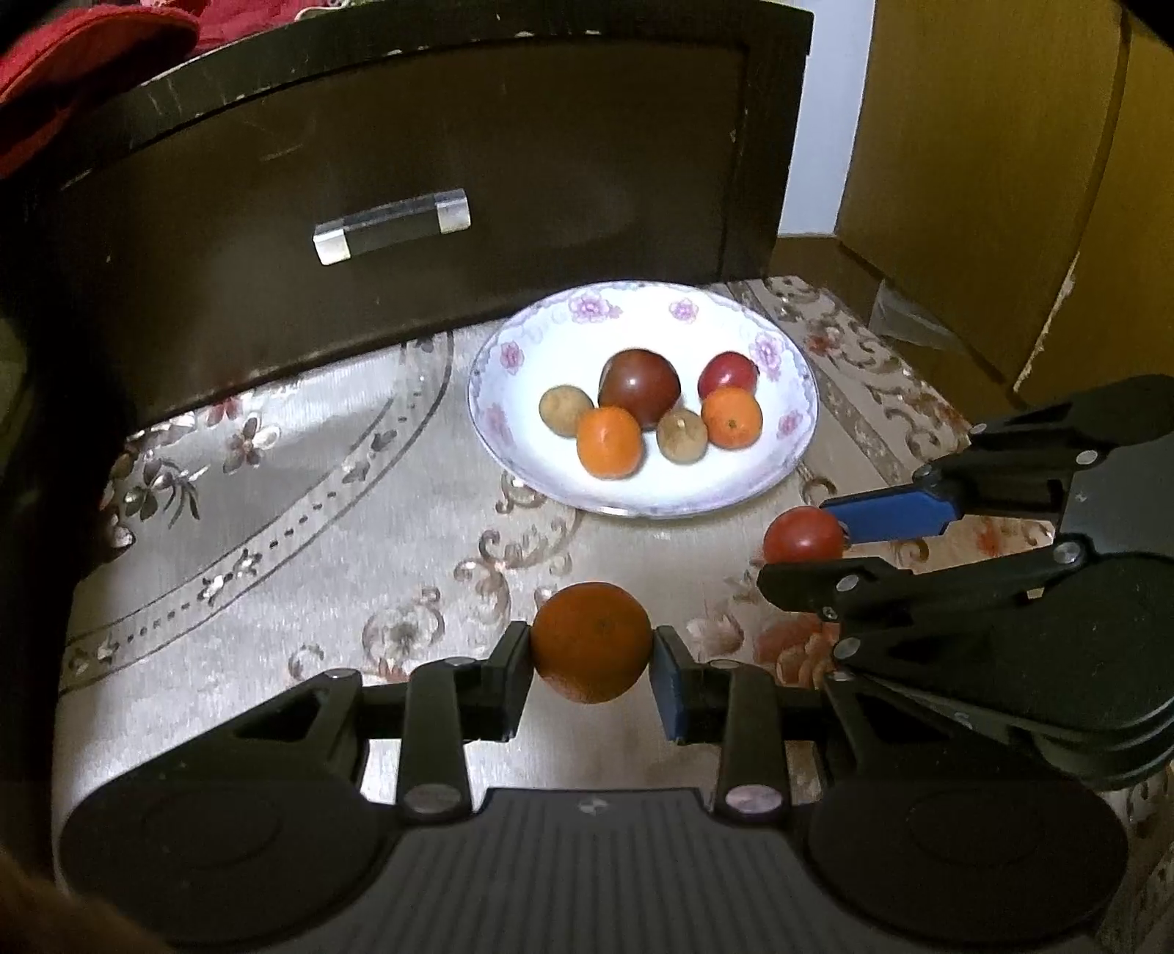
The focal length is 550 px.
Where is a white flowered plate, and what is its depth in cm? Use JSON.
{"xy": [564, 339], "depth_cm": 32.1}
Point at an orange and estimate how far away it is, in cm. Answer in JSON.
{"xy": [588, 634], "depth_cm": 13.7}
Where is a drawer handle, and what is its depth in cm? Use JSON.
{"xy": [438, 213], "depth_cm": 26.4}
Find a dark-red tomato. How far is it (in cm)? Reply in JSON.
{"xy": [805, 534], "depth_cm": 17.0}
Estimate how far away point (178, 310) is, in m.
0.253
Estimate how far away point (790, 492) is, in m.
0.268
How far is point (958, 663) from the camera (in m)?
0.088
